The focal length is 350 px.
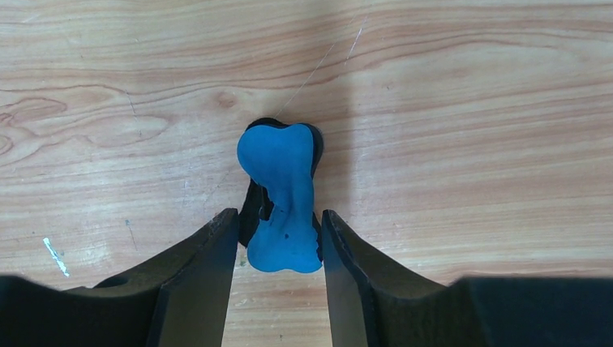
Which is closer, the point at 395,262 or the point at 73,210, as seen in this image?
the point at 395,262

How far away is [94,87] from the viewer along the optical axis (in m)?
0.165

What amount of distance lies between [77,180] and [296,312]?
0.141 metres

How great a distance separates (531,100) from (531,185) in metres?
0.042

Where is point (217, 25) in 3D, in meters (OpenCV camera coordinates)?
(-0.040, -0.067, 0.156)

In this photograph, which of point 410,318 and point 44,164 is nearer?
point 410,318

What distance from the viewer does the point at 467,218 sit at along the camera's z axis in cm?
18.3

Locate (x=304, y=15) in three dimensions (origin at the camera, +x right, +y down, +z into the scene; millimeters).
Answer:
(-1, -70, 155)

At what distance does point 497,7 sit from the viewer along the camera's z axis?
15.3cm

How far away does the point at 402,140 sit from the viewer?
171 millimetres

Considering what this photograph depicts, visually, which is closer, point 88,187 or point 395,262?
point 395,262

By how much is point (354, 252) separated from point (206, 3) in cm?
12.7

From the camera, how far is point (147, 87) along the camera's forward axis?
16.5 cm

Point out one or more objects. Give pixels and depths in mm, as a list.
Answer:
- blue eraser (281, 183): 150 mm

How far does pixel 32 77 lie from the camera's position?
0.536 ft

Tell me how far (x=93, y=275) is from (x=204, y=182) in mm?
91

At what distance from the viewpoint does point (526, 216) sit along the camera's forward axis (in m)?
0.182

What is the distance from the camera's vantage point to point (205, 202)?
0.597ft
